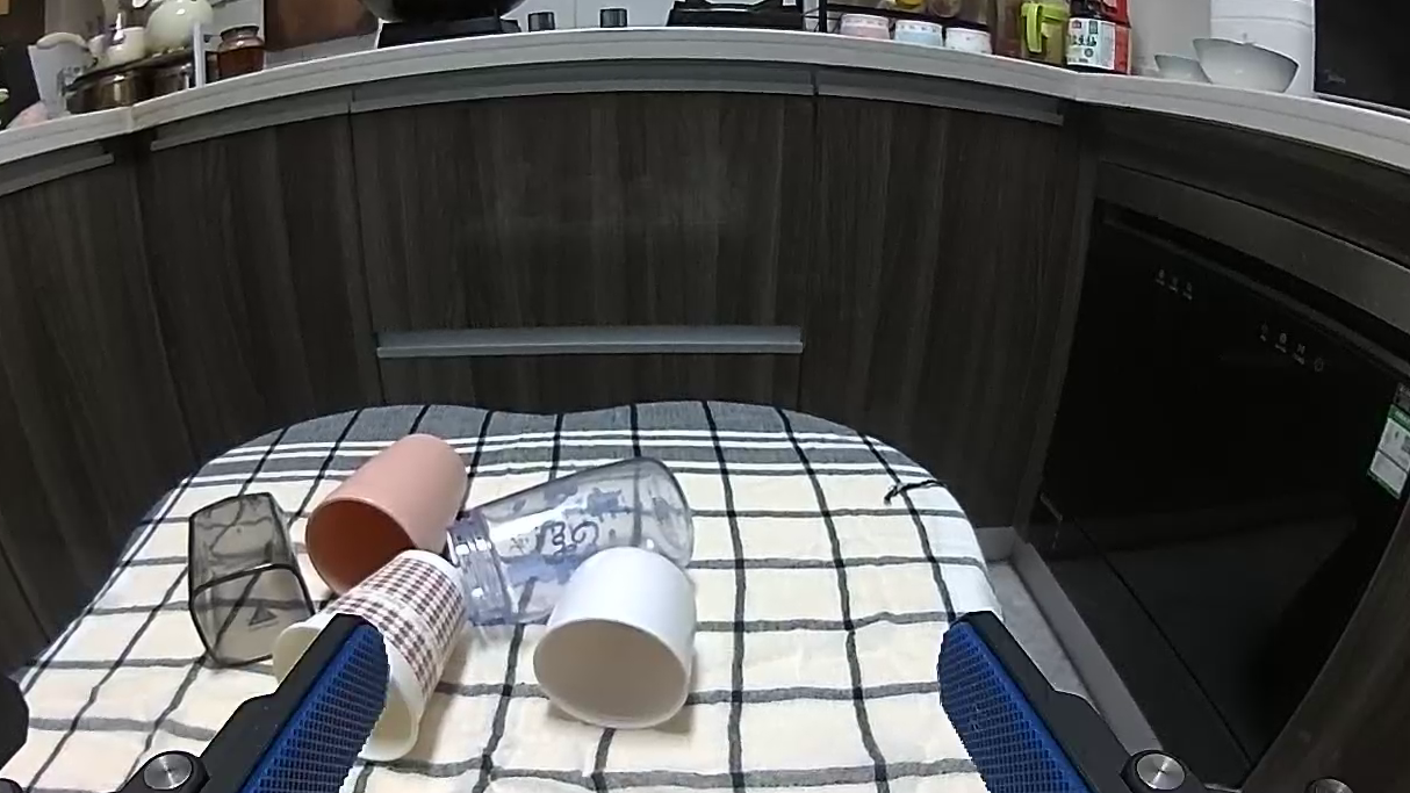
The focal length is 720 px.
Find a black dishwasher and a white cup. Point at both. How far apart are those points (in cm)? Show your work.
Black dishwasher: pixel (1242, 427), depth ≈ 56.8 cm
White cup: pixel (616, 642), depth ≈ 28.9 cm
Difference across the image ≈ 63.3 cm
Depth difference = 56.8 - 28.9 = 27.9 cm
Straight-line distance = √(difference across the image² + depth difference²) = √(63.3² + 27.9²) = 69.2 cm
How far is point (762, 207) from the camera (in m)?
0.886
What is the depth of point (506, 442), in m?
0.562
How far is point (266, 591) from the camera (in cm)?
38.4
